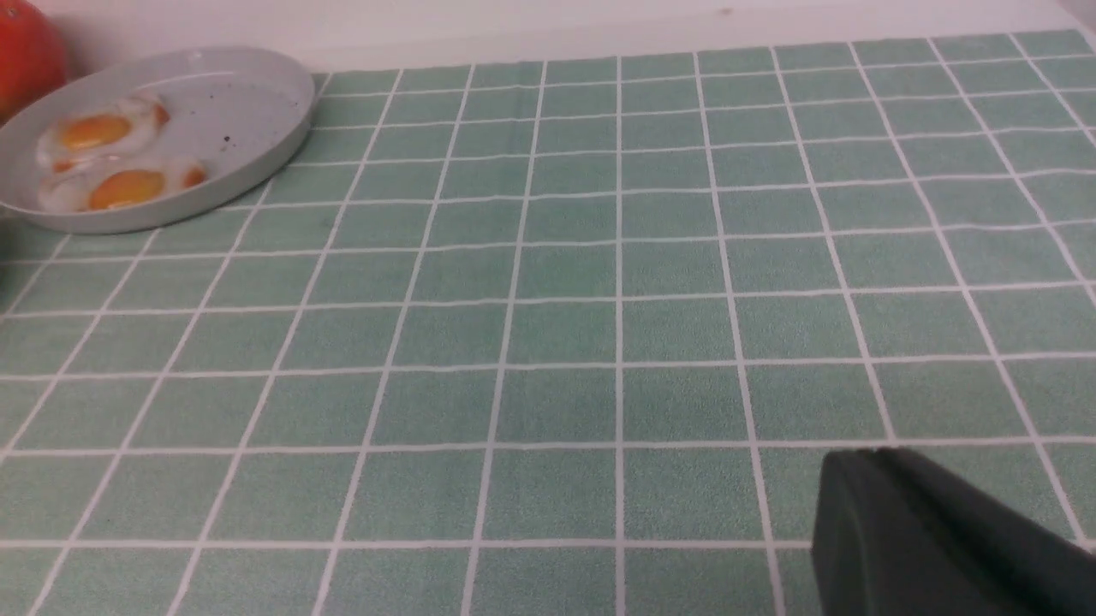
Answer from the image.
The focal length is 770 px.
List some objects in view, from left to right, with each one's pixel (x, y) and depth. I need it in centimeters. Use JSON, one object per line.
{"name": "red round object", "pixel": [33, 64], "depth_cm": 48.1}
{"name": "fried egg", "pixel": [126, 127], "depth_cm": 47.4}
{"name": "fried egg", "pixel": [139, 180], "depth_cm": 42.5}
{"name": "gray round plate", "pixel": [245, 112], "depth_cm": 49.1}

